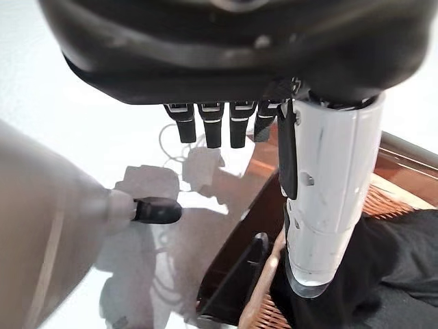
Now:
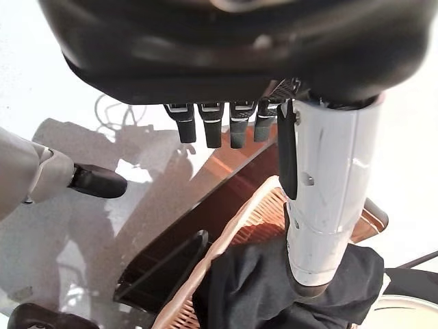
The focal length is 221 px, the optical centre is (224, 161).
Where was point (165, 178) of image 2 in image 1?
[214, 193]
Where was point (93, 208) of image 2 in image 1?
[159, 234]
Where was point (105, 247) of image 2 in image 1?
[178, 269]
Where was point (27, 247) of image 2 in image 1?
[114, 281]
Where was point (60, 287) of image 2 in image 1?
[149, 312]
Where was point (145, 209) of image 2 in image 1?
[203, 226]
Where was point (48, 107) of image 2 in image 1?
[102, 157]
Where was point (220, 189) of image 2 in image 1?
[268, 188]
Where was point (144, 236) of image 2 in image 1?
[209, 252]
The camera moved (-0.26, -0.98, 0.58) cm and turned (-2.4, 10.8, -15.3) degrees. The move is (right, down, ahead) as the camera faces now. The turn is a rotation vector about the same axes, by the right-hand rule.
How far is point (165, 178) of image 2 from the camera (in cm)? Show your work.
Match in image 1: (214, 193)
Lens distortion: small
Without the rotation = (214, 193) rotated by (2.4, -10.8, 15.3) degrees = (165, 175)
Disparity in y = 175 - 178 = -3 px, too small to triangulate
Estimated depth ≈ 56.9 cm
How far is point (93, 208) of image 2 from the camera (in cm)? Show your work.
Match in image 1: (159, 234)
Lens distortion: small
Without the rotation = (159, 234) rotated by (2.4, -10.8, 15.3) degrees = (94, 203)
Disparity in y = 203 - 208 = -5 px, too small to triangulate
Estimated depth ≈ 49.7 cm
